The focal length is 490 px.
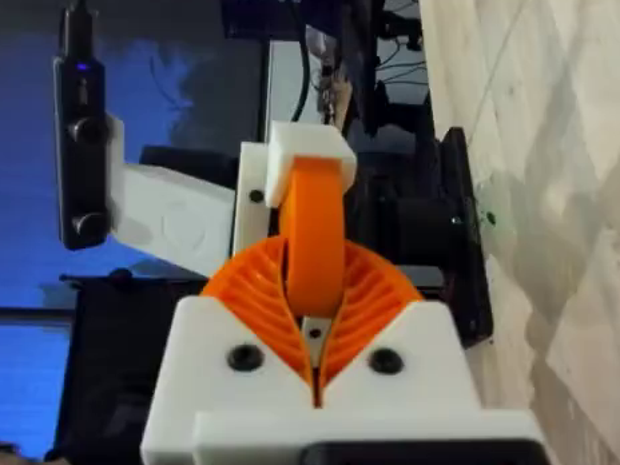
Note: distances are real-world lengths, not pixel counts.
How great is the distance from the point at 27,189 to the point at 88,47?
8.135 feet

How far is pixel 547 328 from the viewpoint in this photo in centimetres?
31.3

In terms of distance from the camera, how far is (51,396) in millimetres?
2110

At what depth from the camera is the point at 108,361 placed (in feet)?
5.871

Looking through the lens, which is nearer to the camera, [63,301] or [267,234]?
[267,234]

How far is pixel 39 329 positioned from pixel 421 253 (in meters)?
2.252

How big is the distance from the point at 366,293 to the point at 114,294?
1953mm

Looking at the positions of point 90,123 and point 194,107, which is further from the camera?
point 194,107

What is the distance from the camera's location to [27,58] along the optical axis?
2.667m

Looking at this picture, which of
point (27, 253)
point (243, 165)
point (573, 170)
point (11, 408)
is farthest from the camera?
point (27, 253)

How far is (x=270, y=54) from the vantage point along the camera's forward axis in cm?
284.7

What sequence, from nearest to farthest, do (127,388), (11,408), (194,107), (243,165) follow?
(243,165) < (127,388) < (11,408) < (194,107)

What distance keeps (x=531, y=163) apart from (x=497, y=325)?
126mm

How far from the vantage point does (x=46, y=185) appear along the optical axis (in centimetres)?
243.2

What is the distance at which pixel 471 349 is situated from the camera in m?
0.425

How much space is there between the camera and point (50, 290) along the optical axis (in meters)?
2.260

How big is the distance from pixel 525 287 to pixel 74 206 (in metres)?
0.308

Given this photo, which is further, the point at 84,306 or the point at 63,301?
the point at 63,301

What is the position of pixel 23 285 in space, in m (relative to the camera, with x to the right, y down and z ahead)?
(-1.330, 0.245, 2.257)

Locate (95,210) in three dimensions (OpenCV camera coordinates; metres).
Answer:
(-0.141, -0.015, 0.319)

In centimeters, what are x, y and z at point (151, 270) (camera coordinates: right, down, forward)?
(-75.8, 18.2, 233.7)

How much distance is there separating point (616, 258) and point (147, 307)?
1875 millimetres

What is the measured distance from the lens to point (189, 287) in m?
1.996
